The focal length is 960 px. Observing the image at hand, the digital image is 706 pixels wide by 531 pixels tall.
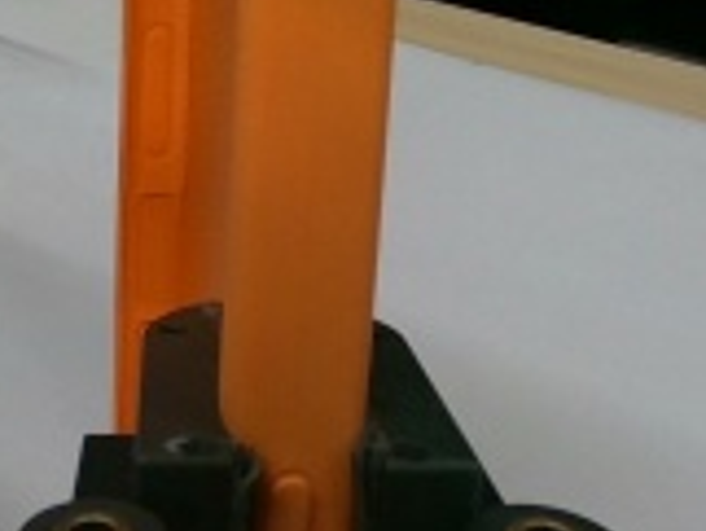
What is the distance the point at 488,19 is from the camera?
481mm

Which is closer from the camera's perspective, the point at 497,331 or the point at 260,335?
the point at 260,335

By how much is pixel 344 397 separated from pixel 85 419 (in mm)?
157

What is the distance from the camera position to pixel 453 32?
463mm

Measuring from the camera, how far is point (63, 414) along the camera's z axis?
0.712 ft

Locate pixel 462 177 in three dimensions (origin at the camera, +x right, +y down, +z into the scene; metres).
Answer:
(0.033, -0.028, 0.318)

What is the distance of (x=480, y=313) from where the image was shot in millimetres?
266

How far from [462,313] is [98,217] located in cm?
10.9

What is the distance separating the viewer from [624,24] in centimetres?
138.5

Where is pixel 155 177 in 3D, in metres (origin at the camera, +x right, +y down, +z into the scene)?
(-0.025, -0.011, 0.120)

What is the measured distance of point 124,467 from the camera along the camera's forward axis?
0.080 meters

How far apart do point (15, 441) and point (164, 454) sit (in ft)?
0.507

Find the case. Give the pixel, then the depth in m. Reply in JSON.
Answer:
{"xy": [274, 50], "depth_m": 0.068}

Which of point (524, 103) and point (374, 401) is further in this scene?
point (524, 103)

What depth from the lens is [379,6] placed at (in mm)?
69

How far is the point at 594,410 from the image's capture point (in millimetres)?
242

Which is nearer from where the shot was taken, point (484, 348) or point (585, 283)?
point (484, 348)
